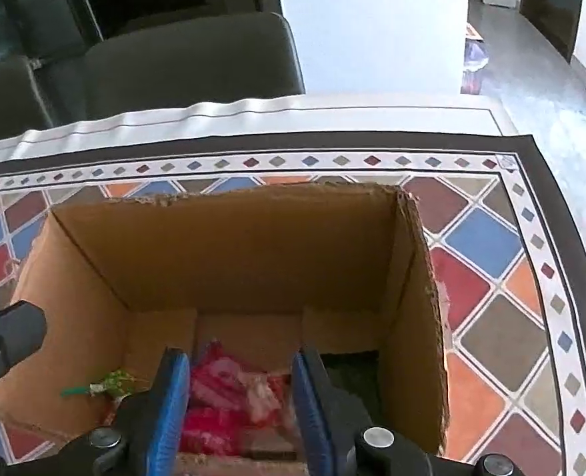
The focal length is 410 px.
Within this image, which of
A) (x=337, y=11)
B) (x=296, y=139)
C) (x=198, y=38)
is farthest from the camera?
(x=337, y=11)

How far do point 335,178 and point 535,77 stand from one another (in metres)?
2.21

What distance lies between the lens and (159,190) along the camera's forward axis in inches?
18.77

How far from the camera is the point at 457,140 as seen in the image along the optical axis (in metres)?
0.48

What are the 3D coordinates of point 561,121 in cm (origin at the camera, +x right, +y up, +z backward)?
(136.2, 57.8, -168.0)

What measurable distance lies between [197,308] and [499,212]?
32.2 centimetres

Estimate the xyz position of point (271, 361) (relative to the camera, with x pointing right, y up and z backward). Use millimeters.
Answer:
(-16, -98, -317)

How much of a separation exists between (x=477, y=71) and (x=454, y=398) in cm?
172.1

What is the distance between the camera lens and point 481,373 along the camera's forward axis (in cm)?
29.6

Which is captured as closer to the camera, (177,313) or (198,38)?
(177,313)

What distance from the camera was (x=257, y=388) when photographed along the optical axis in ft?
0.93

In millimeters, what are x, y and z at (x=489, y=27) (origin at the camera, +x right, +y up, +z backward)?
(1442, 1480, -2412)

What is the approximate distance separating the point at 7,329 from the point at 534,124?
209.8 centimetres

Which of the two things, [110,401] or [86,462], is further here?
[110,401]

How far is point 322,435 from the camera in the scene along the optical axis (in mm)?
85

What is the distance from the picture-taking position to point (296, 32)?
121.9cm

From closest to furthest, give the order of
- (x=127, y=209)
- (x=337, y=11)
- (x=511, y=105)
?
(x=127, y=209) → (x=337, y=11) → (x=511, y=105)

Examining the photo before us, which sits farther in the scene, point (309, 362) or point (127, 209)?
point (127, 209)

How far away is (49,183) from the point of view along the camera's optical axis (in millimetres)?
522

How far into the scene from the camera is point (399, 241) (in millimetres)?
241

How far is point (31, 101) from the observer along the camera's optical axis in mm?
703

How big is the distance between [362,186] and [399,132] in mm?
311

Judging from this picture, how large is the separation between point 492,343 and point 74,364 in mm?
331
